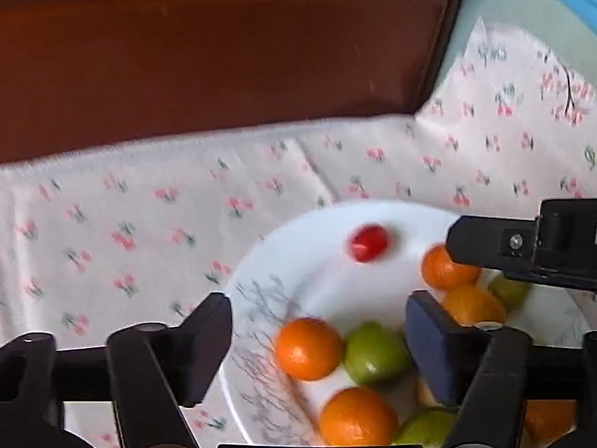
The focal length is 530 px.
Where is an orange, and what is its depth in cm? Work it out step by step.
Position in the image: (309, 349)
Edges: (274, 350), (345, 350)
Size in pixels = 345 - 274 = 71 px
Physical size ≈ 3.1 cm
Distance = focal length · physical size / size in pixels = 530 · 3.1 / 71 = 23.1 cm
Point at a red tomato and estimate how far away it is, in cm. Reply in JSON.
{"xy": [368, 242], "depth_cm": 29.0}
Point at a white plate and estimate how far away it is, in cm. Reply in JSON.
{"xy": [254, 289], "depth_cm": 25.2}
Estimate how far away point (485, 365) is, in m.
0.09
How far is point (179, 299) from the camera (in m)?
0.25
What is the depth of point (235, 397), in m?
0.20
